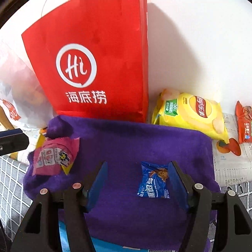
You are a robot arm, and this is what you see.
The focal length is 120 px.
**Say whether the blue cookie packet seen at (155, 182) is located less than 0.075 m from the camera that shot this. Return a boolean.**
False

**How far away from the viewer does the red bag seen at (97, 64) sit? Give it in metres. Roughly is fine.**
0.16 m.

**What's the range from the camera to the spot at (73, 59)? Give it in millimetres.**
158 mm.

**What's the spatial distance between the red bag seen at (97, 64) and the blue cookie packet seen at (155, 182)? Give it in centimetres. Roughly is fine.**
20 cm.

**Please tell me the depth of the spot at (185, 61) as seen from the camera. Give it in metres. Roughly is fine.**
0.21 m.

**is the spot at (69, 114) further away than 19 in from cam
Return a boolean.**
False

